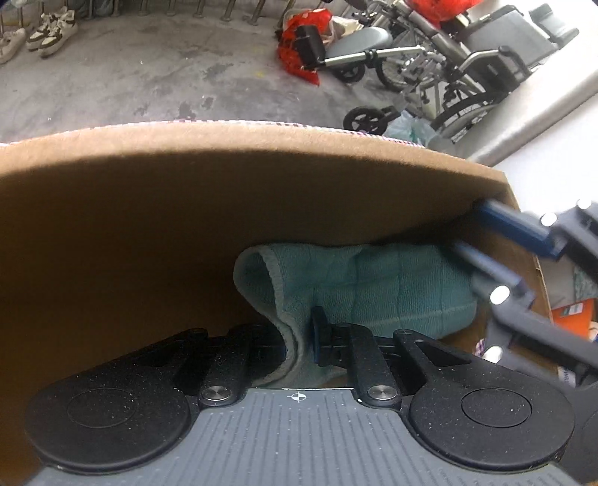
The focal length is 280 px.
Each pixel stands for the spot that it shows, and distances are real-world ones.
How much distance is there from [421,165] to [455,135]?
108.6 cm

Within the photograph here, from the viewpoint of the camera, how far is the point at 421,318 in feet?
0.516

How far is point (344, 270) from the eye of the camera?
0.158 meters

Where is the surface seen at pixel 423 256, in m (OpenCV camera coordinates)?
(0.079, 0.006, 0.168)

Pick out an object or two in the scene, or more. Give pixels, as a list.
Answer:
- brown cardboard box (149, 209)

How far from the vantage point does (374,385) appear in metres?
0.063

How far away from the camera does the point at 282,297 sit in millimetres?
123

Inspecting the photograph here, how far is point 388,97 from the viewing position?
1.272 metres

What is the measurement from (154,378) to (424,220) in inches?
6.01

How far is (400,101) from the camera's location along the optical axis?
82.6cm

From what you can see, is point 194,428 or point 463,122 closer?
point 194,428

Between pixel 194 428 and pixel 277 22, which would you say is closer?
pixel 194 428

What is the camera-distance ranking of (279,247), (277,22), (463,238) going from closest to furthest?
1. (279,247)
2. (463,238)
3. (277,22)

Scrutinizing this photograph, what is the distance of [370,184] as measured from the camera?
0.098 metres

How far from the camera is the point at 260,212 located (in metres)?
0.098

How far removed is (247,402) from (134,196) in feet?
0.201

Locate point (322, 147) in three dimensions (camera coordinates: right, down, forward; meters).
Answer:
(0.006, -0.028, 0.075)

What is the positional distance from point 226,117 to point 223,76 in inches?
8.74
